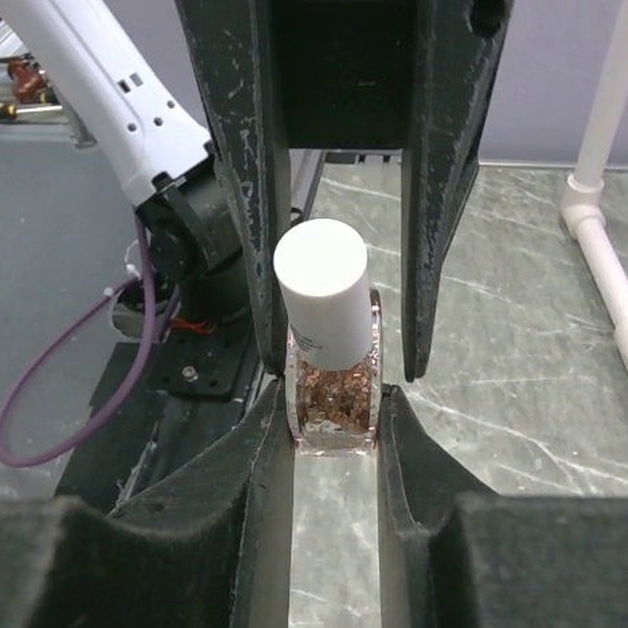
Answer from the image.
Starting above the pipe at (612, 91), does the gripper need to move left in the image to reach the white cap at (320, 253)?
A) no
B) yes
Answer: B
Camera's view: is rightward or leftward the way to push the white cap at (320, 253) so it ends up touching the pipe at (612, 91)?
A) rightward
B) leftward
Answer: A
